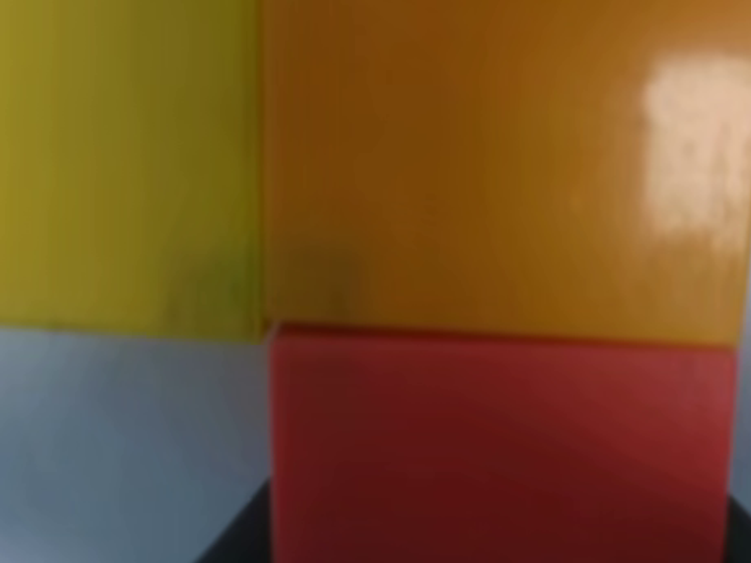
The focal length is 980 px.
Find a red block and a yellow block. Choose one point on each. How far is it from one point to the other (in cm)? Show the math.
Red block: pixel (500, 480), depth ≈ 7.8 cm
Yellow block: pixel (93, 90), depth ≈ 7.7 cm
Difference across the image ≈ 4.4 cm
Depth difference = 7.8 - 7.7 = 0.1 cm
Distance = √(difference across the image² + depth difference²) = √(4.4² + 0.1²) = 4.4 cm
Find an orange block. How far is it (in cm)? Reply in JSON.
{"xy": [509, 104], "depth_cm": 7.3}
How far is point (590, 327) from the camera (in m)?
0.076
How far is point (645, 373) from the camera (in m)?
0.076
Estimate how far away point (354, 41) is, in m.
0.072
